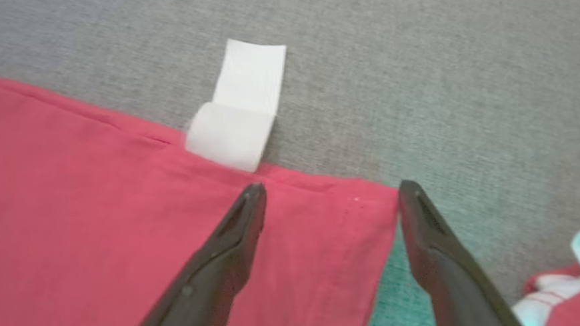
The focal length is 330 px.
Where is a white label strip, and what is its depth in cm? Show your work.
Location: (240, 113)
Endpoints: (213, 91), (276, 113)
Apparent size = √((276 − 213)² + (113 − 91)²) = 67 px
True size ≈ 2.7 cm
Depth = focal length × true size ÷ apparent size = 330 × 2.7 ÷ 67 = 13.3 cm
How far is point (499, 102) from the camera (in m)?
0.147
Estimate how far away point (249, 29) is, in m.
0.149
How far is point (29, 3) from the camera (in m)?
0.146
